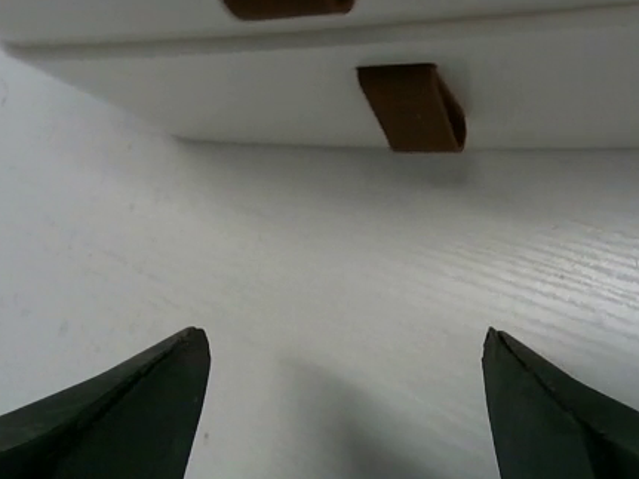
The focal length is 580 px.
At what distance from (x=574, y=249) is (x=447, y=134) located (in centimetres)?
5.5

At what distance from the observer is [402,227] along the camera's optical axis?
0.197m

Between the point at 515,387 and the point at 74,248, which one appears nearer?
the point at 515,387

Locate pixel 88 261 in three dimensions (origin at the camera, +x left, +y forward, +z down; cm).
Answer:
(10.1, 26.4, 1.0)

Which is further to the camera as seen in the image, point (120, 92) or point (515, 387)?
point (120, 92)

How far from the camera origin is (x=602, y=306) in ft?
0.533

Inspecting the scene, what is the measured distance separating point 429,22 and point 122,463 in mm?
104

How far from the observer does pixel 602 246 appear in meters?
0.165

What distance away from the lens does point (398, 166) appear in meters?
0.202

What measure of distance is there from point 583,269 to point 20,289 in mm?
247

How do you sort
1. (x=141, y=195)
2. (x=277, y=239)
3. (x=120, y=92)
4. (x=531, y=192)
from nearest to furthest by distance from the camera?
(x=531, y=192) < (x=120, y=92) < (x=277, y=239) < (x=141, y=195)

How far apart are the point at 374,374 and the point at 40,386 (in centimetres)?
16.1

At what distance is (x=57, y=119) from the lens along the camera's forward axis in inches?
11.37

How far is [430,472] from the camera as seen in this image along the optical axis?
0.586ft

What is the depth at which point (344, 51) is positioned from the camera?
13.7cm

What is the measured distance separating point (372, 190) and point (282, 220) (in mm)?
37

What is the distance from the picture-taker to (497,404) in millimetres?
133

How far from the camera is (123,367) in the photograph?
0.389ft

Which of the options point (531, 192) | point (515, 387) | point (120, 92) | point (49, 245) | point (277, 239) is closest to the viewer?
point (515, 387)

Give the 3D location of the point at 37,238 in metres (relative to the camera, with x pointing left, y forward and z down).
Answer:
(0.131, 0.282, 0.000)

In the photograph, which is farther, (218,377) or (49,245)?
(49,245)

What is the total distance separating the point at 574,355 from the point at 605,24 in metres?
0.095

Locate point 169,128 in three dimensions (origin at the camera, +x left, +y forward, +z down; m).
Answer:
(0.056, 0.230, -0.042)
